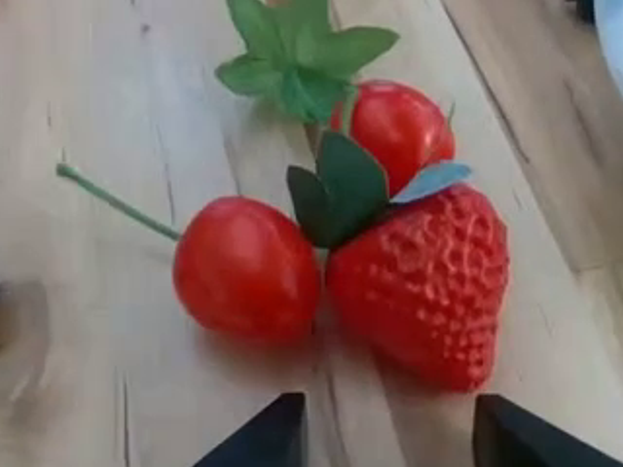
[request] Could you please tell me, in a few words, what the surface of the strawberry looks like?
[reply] Bumpy and dimpled
[request] is the gripper right of the red tomato @ [246, 269]
Format: JSON
[reply] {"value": true}
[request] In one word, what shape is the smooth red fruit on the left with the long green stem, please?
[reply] Round
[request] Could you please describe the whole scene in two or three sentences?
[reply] A red strawberry and two smooth, round red fruits that look like cherries sit close together on a light wooden surface, with a cluster of green leaves just behind them. Dark gripper tips reach in from the bottom edge, and part of a pale object shows at the top right.
[request] Does the ray from the fingers go within 0.4 inches of the strawberry @ [429, 285]? Format: JSON
[reply] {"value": false}
[request] Tell me the distance from the viewpoint to the red tomato @ [246, 269]. [inches] No need to be exact. Format: JSON
[reply] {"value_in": 4}
